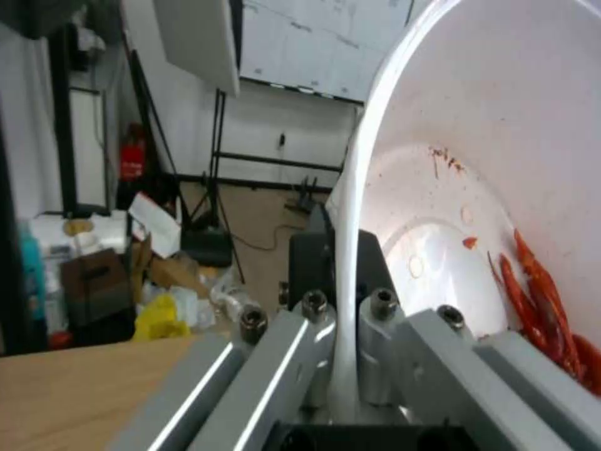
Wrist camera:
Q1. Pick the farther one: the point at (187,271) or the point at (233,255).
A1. point at (233,255)

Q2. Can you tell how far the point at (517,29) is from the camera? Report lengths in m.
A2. 0.17

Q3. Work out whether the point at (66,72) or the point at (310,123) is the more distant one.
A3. point at (310,123)

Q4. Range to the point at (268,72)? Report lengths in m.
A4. 2.45

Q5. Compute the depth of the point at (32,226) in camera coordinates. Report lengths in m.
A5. 0.90

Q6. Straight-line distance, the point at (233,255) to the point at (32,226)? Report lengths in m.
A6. 1.27

